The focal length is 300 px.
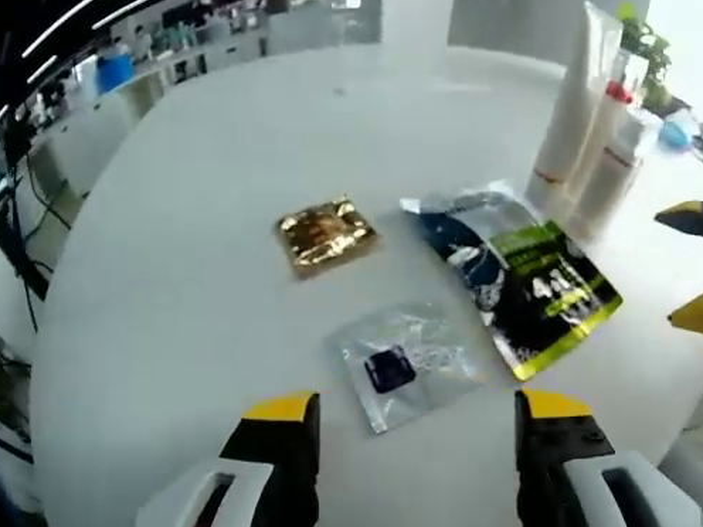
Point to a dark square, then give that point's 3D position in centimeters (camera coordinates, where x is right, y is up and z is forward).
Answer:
(398, 364), at (2.4, -5.4, 15.2)

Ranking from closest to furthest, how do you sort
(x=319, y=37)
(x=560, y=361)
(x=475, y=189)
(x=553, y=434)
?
(x=553, y=434), (x=560, y=361), (x=475, y=189), (x=319, y=37)

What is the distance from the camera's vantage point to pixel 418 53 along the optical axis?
71.3 cm

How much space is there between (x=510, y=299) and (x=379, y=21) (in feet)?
3.808

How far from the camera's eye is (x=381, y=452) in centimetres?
12.3

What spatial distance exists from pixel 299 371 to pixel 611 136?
0.870ft

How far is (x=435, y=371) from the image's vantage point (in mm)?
147

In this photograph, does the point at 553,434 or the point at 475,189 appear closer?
the point at 553,434

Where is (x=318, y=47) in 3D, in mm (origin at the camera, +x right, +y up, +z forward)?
(-164, 799, 910)

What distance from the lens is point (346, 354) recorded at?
0.159m

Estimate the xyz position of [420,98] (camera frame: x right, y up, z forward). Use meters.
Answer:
(0.098, 0.260, 0.412)

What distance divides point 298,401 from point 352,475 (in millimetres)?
55

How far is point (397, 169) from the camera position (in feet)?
0.895

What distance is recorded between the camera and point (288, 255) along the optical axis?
0.209 meters

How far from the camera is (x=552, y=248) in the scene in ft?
0.623

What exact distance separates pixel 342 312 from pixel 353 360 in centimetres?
3.2

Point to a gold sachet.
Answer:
(326, 233)

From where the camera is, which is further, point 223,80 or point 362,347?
point 223,80

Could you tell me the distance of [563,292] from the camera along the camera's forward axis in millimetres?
165
